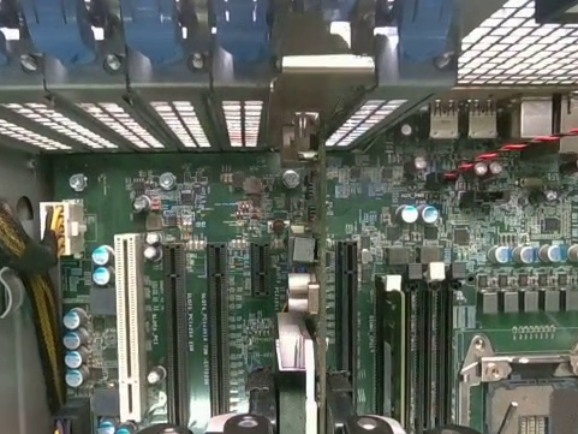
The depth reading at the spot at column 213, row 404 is twenty-two centimetres.
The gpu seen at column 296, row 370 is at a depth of thirteen centimetres.
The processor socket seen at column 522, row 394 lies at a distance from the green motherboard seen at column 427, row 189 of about eleven centimetres.
